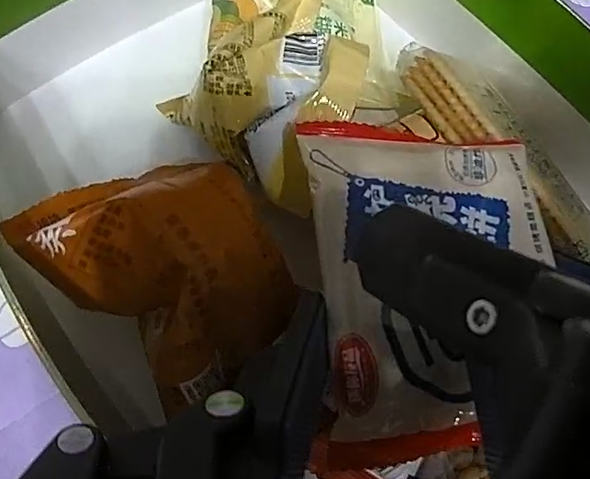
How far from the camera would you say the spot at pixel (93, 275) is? 12.3 centimeters
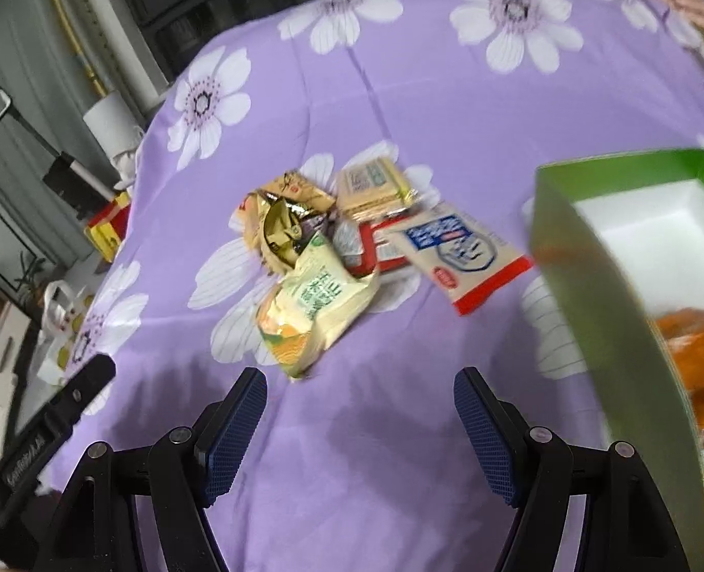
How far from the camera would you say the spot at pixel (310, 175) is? 33.4 centimeters
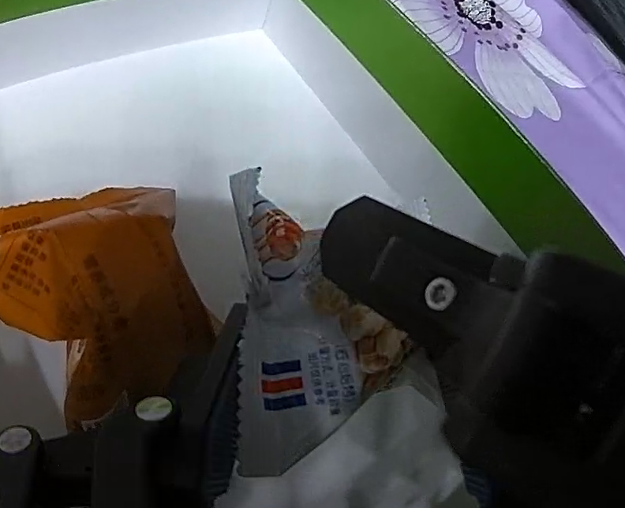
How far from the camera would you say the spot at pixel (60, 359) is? 14.0 centimeters
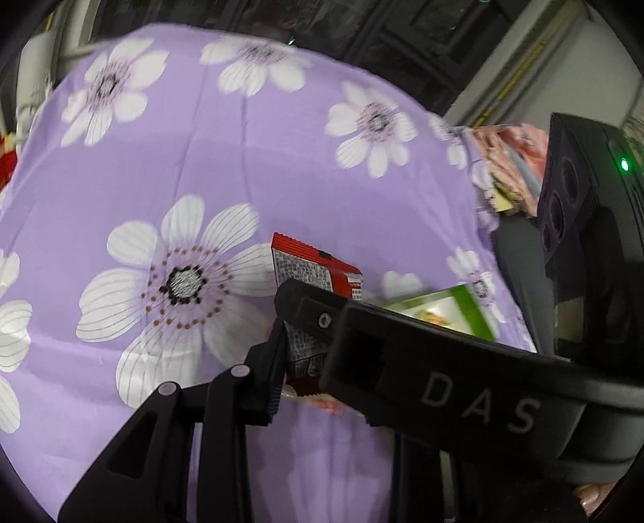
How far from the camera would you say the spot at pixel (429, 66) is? 86.7 centimeters
